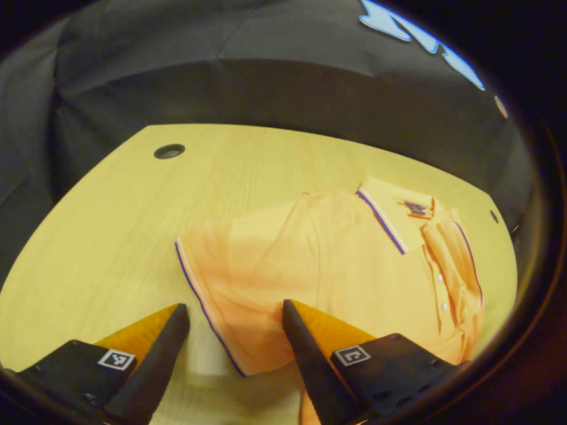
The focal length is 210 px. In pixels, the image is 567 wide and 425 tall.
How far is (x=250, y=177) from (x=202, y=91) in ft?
0.989

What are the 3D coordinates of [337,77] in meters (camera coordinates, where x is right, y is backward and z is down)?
(0.134, -0.323, -0.309)

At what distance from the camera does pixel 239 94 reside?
14.61 inches

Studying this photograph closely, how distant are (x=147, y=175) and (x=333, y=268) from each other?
0.283m

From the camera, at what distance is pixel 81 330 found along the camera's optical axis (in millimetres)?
80

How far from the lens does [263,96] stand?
37.3 cm

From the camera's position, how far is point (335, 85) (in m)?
0.339

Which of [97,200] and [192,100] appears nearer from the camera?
[97,200]

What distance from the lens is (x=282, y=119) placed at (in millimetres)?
413

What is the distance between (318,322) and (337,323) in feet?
0.040

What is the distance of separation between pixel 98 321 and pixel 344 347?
191 millimetres

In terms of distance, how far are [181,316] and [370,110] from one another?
1.637ft

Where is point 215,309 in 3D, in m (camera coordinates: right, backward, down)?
(-0.048, -0.134, 0.085)

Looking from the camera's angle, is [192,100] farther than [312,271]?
Yes

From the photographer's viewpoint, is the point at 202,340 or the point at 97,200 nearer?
the point at 202,340

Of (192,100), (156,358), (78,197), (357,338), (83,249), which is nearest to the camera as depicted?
(156,358)

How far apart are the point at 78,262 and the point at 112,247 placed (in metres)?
0.050

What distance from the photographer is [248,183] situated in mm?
260

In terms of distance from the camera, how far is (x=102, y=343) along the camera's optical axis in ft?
0.164

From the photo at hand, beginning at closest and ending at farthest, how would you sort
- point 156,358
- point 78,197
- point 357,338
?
point 156,358 → point 357,338 → point 78,197

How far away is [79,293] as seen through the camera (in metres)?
0.106

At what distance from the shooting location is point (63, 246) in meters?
0.132

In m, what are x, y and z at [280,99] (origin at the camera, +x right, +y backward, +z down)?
(0.010, -0.377, -0.273)
